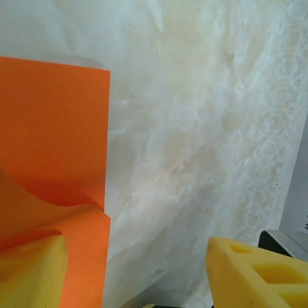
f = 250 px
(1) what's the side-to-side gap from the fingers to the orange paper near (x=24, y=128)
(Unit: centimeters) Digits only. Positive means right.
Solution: -3.5
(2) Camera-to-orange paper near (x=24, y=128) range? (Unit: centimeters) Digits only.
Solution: 7.7
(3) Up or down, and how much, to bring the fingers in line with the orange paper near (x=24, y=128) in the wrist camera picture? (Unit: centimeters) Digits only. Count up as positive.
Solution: +4.6
